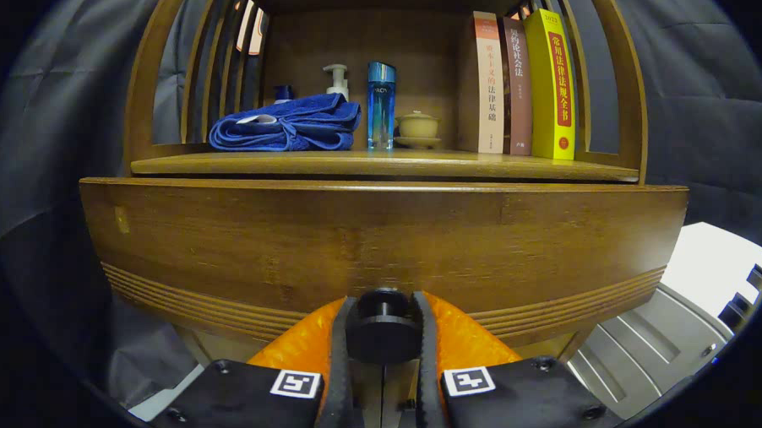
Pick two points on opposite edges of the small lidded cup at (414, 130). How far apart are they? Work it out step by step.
True size: about 7.9 cm
Opposite edges: (396, 130), (438, 130)
Size in the image = 438 - 396 = 42 px
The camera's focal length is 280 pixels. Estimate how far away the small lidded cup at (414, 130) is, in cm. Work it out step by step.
Depth = focal length * true size / size in the image = 280 * 7.9 / 42 = 52.7 cm
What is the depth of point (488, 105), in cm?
40.0
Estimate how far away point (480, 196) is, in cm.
15.0
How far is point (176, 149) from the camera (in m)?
0.30
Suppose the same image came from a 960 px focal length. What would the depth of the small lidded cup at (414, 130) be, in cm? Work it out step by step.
Depth = focal length * true size / size in the image = 960 * 7.9 / 42 = 180.6 cm
